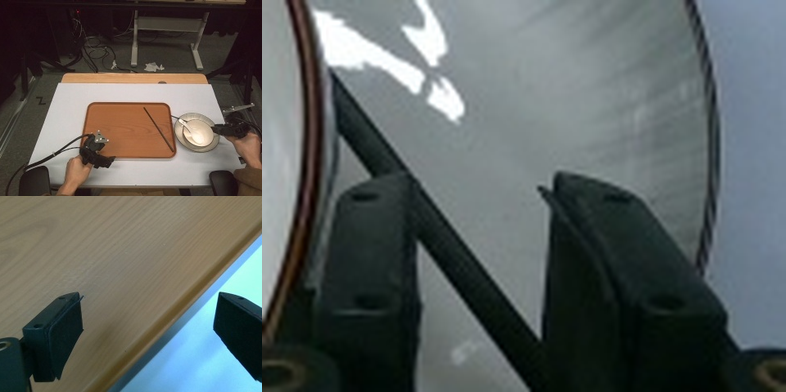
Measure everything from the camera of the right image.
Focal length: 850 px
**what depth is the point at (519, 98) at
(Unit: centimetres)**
about 16.2 centimetres

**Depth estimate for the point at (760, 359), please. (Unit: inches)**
about 3.0 inches

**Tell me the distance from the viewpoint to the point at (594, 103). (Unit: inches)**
about 6.2 inches

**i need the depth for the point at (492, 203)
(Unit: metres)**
about 0.160 metres

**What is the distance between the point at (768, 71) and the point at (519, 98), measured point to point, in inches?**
about 2.0 inches

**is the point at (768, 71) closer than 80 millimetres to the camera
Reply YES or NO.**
NO

